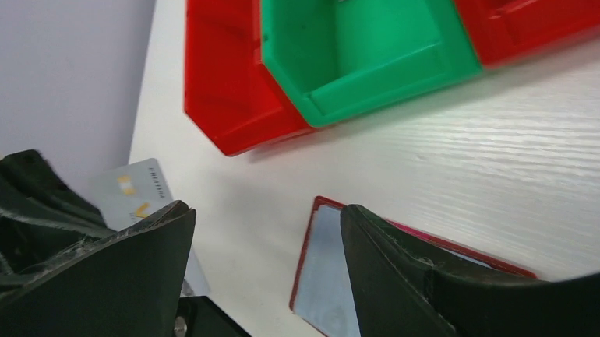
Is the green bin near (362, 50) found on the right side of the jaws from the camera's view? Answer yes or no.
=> yes
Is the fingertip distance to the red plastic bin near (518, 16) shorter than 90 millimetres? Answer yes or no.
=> no
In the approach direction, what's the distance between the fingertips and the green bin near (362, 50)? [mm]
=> Still 164 millimetres.
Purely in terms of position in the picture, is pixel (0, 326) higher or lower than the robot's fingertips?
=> Pixel (0, 326) is lower in the picture.
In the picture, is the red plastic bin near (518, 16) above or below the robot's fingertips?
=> The red plastic bin near (518, 16) appears above the robot's fingertips in the picture.
